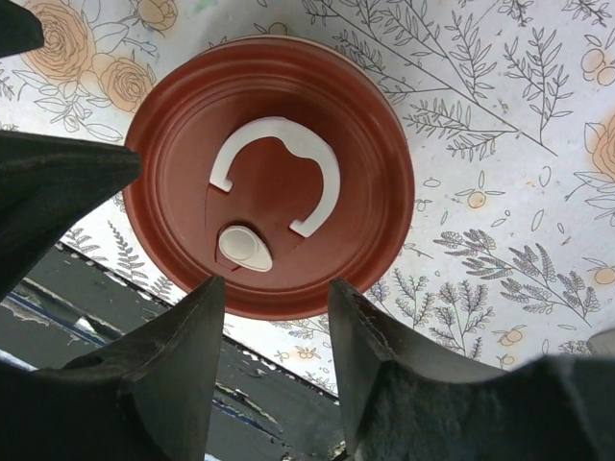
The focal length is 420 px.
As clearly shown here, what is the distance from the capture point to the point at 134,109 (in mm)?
213

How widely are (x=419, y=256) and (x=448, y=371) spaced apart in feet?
0.594

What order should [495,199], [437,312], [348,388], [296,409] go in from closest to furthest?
[348,388]
[495,199]
[437,312]
[296,409]

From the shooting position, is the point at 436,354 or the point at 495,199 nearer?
the point at 436,354

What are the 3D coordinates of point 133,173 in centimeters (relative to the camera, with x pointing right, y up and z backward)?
(-5.6, 1.8, -12.9)

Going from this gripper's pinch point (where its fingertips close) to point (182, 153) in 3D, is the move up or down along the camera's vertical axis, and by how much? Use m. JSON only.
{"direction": "up", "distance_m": 0.049}

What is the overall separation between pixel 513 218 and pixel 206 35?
7.21 inches

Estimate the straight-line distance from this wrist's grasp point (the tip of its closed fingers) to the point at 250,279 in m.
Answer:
0.031

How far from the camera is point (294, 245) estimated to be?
0.166 m

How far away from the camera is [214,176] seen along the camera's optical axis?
0.155 m

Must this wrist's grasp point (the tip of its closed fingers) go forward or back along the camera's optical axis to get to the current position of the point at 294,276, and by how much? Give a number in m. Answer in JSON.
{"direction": "forward", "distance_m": 0.026}

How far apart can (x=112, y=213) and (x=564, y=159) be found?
24.6cm

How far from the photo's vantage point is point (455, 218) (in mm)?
231

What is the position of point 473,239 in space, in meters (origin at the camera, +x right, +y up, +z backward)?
(0.091, -0.005, -0.236)

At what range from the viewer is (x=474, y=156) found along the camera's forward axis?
21.5cm

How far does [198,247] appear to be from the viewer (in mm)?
174

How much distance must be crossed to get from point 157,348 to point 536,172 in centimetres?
20.6

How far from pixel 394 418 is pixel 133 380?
39 millimetres

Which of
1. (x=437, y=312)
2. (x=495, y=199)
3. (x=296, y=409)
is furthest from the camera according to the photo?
(x=296, y=409)

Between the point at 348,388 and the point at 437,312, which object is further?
the point at 437,312

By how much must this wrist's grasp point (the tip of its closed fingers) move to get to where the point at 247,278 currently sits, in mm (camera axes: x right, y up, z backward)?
(-14, 0, -28)

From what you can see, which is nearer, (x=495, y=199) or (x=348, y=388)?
(x=348, y=388)

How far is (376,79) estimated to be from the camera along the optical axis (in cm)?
20.0

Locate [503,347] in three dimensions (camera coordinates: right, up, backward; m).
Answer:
(0.123, -0.074, -0.270)

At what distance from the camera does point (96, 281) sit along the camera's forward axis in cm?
26.6

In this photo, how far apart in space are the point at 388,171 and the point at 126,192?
0.101m

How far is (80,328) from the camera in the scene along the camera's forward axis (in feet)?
0.934
